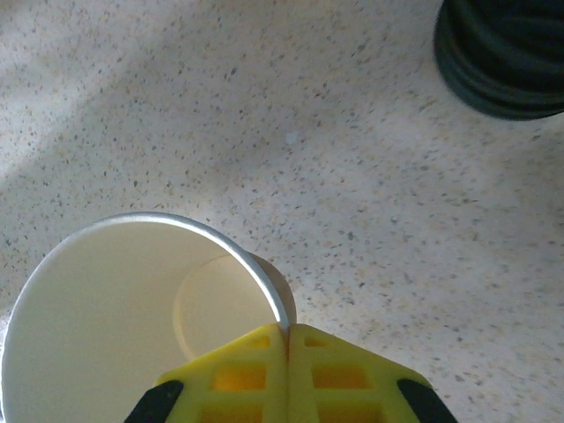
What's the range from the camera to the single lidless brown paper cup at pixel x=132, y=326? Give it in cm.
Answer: Approximately 14.3 centimetres.
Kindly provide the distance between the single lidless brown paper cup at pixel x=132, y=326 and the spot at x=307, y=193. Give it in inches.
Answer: Approximately 4.8 inches.
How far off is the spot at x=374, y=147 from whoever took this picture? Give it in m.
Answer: Approximately 0.208 metres.
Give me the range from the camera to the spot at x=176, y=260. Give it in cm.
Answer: Approximately 14.4 centimetres.
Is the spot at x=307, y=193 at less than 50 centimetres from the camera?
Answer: Yes.
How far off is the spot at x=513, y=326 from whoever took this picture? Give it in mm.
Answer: Approximately 183 millimetres.
